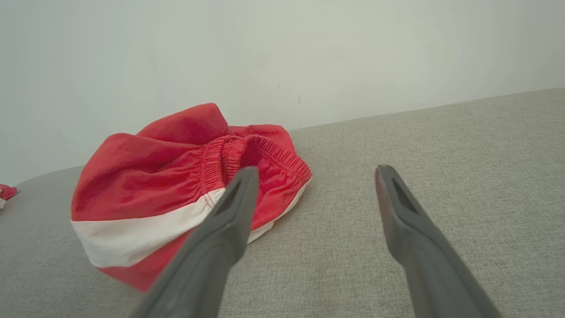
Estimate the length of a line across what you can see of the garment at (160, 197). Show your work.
Real size ≈ 19.8 cm
Edges: (77, 236), (290, 138)
Size in pixels = √((290 - 77)² + (236 - 138)²) = 234 px
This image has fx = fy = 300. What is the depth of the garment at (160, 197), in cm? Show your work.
Distance from the camera = focal length · real size / size in pixels = 300 · 19.8 / 234 = 25.4 cm
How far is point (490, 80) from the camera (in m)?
0.56
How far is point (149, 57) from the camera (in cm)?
58.0
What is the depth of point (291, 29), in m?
0.54
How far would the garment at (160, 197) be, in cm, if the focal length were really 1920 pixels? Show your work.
Distance from the camera = focal length · real size / size in pixels = 1920 · 19.8 / 234 = 162.5 cm
